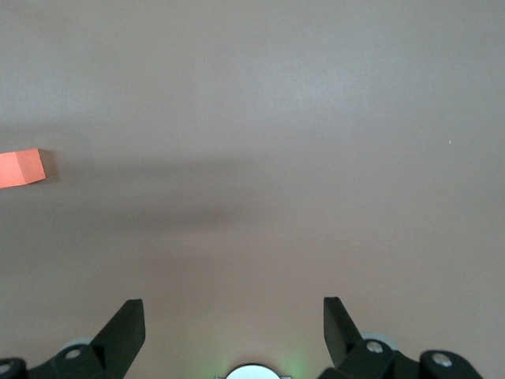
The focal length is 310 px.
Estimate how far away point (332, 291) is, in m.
0.686
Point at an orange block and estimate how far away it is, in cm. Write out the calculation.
Location: (21, 167)
Opposite edges: (18, 151), (23, 184)
Span in the image = √((23 − 18)² + (184 − 151)²) = 33 px
Real span ≈ 6.4 cm
Depth = focal length × real span / span in the image = 310 × 6.4 / 33 = 60.1 cm
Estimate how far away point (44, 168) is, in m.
0.634
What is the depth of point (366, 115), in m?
0.597
